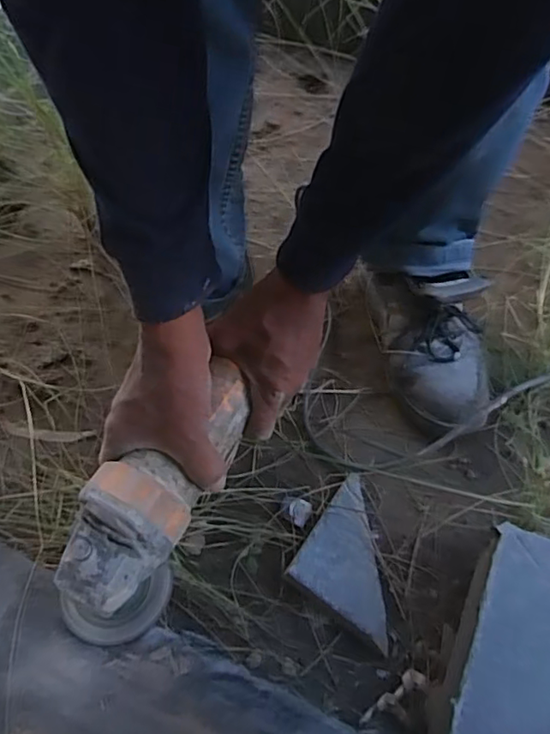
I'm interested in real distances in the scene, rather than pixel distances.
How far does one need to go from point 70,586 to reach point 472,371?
450mm

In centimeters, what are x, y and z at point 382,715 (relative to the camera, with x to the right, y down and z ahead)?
(9.0, 29.0, 47.6)

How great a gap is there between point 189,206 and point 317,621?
1.256 ft

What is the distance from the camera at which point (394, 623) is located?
1.722 feet

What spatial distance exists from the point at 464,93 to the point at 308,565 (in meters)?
0.407

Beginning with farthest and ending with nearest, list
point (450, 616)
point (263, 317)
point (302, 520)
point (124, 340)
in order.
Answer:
point (124, 340) → point (302, 520) → point (450, 616) → point (263, 317)

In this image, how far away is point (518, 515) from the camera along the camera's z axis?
0.489 metres

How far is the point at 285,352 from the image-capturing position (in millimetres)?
433

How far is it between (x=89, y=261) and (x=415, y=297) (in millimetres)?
445

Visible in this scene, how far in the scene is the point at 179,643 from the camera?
16.81 inches

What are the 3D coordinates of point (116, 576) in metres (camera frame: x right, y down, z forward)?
(-0.109, 0.144, 0.396)

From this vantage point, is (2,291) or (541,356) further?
(2,291)

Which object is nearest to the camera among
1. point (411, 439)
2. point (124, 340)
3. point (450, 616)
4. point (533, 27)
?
point (533, 27)

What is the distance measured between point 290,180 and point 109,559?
2.234 ft

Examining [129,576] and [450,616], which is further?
[450,616]

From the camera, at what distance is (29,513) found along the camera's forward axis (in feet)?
1.916

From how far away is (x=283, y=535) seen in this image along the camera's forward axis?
55.9cm

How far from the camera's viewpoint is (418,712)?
47.7cm

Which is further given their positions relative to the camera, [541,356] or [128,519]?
[541,356]

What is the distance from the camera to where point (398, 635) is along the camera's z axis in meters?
0.519

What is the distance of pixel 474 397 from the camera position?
61.1 cm

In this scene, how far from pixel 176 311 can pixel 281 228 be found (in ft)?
1.658

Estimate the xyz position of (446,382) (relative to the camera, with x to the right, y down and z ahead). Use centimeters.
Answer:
(18.5, 1.7, 62.0)
